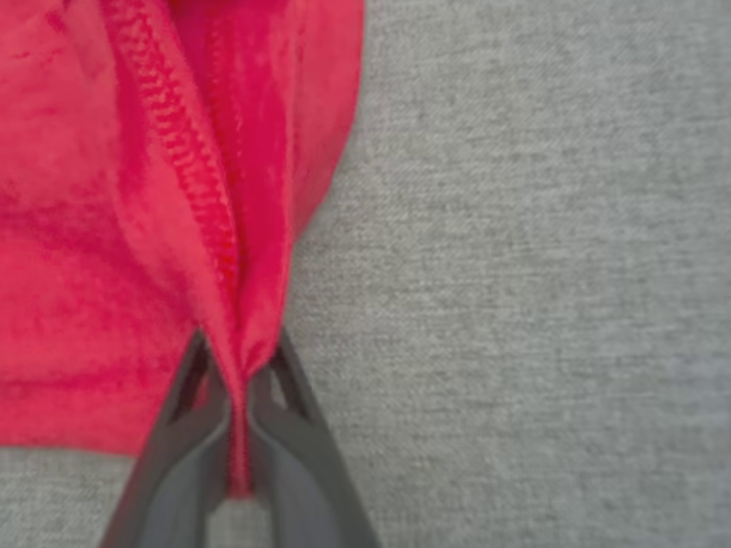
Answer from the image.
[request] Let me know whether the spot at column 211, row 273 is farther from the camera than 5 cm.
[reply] Yes.
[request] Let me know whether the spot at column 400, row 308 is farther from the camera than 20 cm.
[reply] No.
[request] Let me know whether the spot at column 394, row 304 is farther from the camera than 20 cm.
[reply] No.
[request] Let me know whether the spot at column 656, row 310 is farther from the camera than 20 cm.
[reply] No.
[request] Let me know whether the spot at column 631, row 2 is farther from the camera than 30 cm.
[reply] No.
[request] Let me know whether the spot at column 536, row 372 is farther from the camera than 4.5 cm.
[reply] Yes.
